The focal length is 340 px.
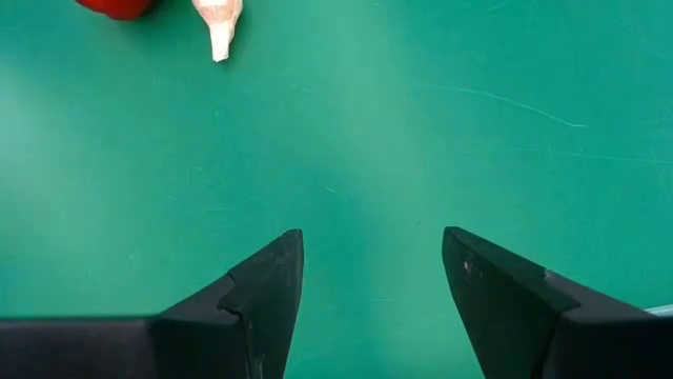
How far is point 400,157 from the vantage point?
0.948ft

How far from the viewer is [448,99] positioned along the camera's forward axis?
11.44 inches

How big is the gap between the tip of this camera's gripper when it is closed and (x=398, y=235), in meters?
0.184

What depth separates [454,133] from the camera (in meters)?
0.290

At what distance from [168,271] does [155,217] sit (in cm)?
4.7

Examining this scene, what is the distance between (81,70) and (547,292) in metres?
0.368

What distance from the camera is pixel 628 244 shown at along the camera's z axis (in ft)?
0.936

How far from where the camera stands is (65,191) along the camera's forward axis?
28.8 centimetres

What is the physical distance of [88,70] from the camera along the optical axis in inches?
11.51

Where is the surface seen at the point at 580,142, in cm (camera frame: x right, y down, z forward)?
(21.3, -3.9, 28.9)

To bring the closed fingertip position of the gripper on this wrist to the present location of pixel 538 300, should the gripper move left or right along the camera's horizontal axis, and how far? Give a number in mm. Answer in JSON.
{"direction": "right", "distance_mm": 27}

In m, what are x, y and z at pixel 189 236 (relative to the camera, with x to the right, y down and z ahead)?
(-0.123, 0.041, 0.287)

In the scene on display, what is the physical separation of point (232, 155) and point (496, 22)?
0.257m

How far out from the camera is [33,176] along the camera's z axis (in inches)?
11.38

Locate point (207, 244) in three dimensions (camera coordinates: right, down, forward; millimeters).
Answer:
(-107, 48, 287)

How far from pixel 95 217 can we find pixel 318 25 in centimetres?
25.3

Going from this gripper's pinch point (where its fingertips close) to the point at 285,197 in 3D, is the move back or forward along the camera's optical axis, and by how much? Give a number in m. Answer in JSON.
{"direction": "forward", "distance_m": 0.179}

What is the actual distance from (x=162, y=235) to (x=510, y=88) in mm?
325

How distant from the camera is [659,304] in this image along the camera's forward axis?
283 mm

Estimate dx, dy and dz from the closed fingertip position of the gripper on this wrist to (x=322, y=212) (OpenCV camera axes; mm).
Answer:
(-21, 2, 178)

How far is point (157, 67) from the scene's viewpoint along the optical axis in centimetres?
29.2

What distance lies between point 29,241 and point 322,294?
25.5 cm
